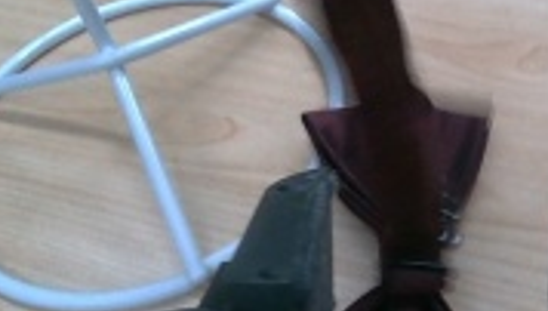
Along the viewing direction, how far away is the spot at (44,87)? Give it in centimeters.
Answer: 26.2 cm
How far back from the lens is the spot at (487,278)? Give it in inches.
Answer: 6.9 in
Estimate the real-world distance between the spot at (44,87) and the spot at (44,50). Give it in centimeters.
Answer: 2.0 cm
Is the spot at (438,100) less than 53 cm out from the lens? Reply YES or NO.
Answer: YES
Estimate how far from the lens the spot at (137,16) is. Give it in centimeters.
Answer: 27.8 cm
